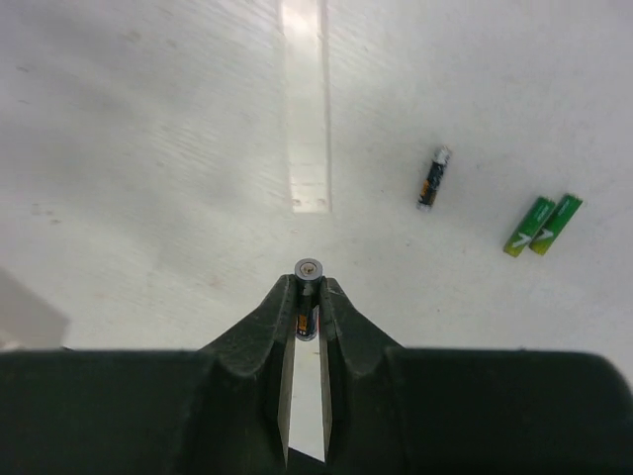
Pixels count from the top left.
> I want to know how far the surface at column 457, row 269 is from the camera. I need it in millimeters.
278mm
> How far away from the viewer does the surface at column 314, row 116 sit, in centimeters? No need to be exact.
25cm
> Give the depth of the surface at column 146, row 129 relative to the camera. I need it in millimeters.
266mm
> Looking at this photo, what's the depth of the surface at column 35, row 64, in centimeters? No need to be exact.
26cm
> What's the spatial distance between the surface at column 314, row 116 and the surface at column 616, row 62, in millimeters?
180mm
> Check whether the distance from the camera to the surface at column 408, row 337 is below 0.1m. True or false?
False
